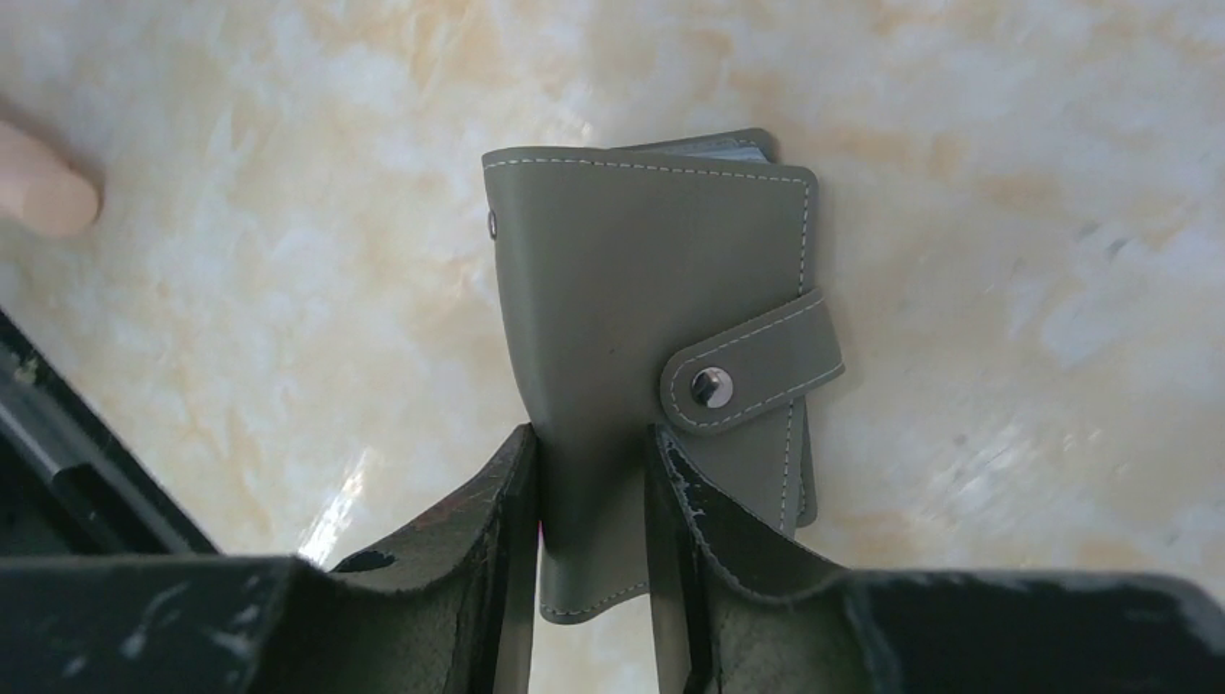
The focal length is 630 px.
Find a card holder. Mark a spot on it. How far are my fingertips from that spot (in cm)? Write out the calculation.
Where the fingertips would meet: pixel (596, 437), depth: about 14.9 cm
Card holder: pixel (665, 314), depth: about 13.7 cm
Forward = object depth - fingertip depth = 13.7 - 14.9 = -1.2 cm
Right of the fingertips: about 1.5 cm
Down from the fingertips: about -2.8 cm
Straight-line distance = sqrt(forward^2 + right^2 + down^2) = sqrt((-1.2)^2 + 1.5^2 + (-2.8)^2) = 3.4 cm
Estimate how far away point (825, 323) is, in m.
0.148
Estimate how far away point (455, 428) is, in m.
0.200
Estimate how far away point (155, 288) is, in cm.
23.7
